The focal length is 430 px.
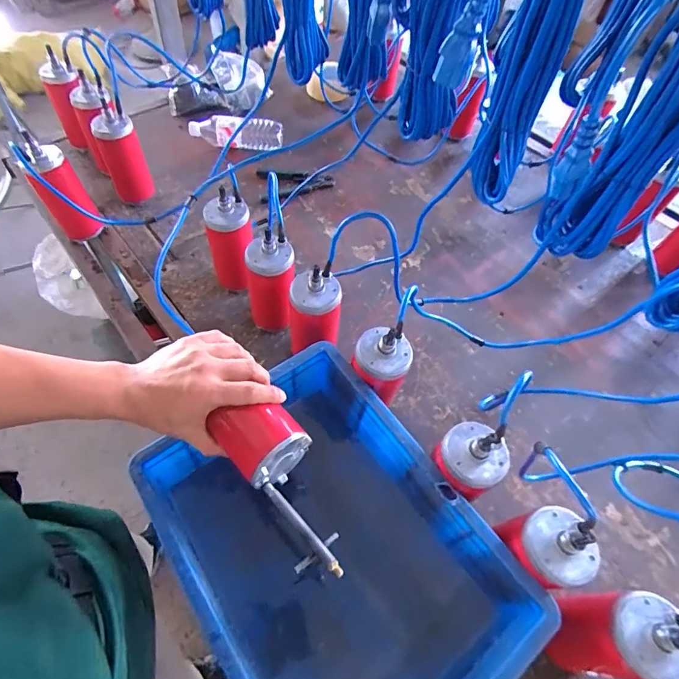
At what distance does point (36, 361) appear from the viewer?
38.4 cm

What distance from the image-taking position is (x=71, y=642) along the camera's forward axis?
313 millimetres

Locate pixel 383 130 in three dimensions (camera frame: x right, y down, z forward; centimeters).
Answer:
(10.9, -53.7, 109.5)

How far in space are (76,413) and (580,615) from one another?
1.898 feet

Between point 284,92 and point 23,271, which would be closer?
point 284,92

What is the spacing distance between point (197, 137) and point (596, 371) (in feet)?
3.23

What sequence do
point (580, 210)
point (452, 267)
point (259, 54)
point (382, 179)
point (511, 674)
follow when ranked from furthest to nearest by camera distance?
point (259, 54)
point (382, 179)
point (452, 267)
point (580, 210)
point (511, 674)

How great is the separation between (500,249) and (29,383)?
33.13 inches

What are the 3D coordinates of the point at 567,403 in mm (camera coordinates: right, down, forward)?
(380, 106, 752)

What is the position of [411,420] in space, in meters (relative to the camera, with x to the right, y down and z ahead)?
(0.115, 0.131, 0.716)

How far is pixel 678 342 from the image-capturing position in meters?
0.80

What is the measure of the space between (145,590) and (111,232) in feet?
2.11

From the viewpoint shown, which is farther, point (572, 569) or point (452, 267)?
point (452, 267)

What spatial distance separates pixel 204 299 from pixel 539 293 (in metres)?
0.65

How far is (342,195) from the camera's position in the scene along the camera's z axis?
0.96 m

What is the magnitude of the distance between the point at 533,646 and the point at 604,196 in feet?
1.45

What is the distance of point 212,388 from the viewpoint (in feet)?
1.40

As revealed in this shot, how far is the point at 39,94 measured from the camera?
2.04 metres

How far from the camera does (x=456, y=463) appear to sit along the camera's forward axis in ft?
1.64

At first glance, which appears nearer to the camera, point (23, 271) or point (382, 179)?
point (382, 179)

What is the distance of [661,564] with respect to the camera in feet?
2.04

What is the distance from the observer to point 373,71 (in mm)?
588

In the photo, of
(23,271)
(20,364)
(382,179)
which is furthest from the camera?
(23,271)
